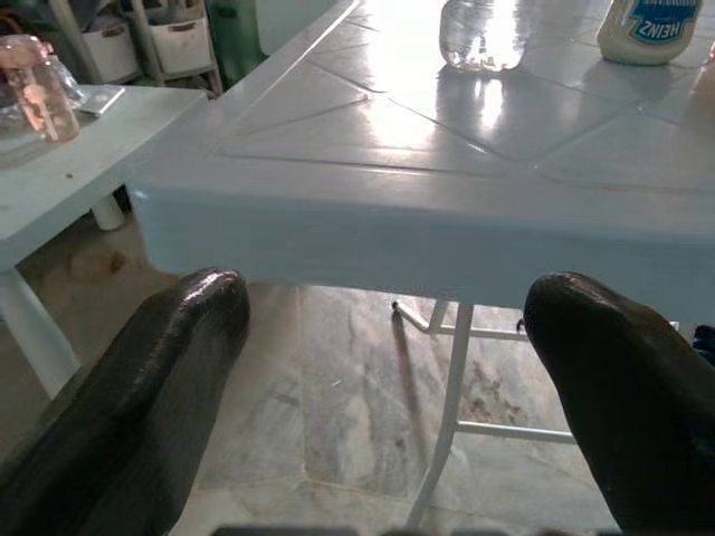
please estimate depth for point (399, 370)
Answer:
105.4 centimeters
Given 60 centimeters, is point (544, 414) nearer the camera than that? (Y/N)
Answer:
N
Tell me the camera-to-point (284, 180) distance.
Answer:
18.7 centimeters
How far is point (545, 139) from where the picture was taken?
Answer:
22.4 centimeters
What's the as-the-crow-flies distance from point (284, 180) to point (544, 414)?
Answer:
93.3 centimeters
